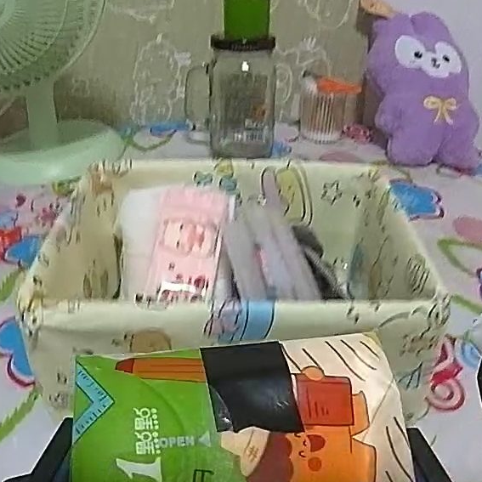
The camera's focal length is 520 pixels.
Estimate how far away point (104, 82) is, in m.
0.66
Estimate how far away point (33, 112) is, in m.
0.55
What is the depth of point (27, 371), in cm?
31.6
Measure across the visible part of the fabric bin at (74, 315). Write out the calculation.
Real span ≈ 19.3 cm
Edges: (20, 287), (445, 290)
Span in the image = √((445 - 20)² + (290 - 287)²) = 425 px
